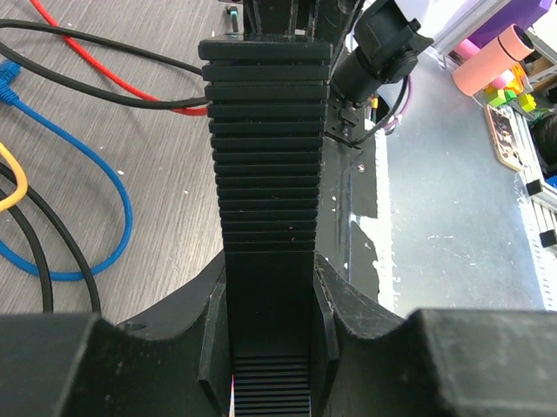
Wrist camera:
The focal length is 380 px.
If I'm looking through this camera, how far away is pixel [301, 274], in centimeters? roughly 10.0 cm
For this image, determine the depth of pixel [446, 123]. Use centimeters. roughly 69.8 cm
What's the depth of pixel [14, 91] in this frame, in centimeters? roughly 32.5 cm
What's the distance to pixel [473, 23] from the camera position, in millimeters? roughly 718 mm
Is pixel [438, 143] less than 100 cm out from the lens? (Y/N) Y
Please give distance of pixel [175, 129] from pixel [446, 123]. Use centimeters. roughly 52.5 cm
